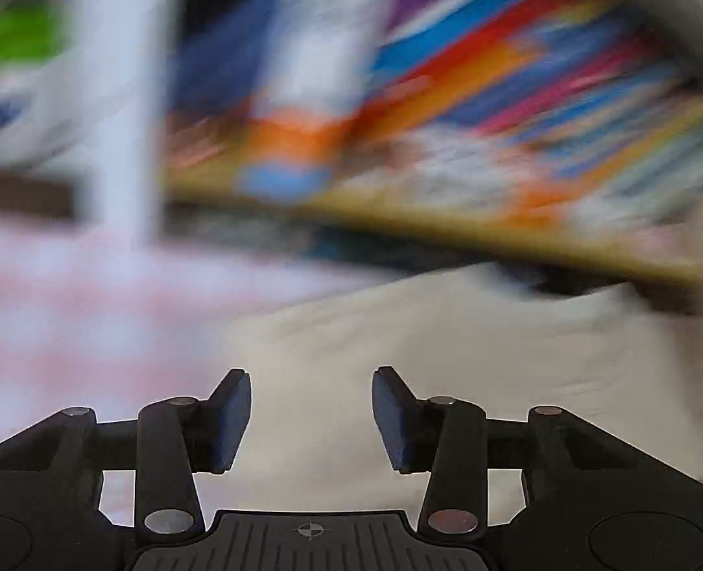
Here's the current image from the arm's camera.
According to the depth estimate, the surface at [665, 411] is 12 in from the camera.
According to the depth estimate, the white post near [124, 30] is 8 in from the camera.
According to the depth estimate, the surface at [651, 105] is 14 in from the camera.
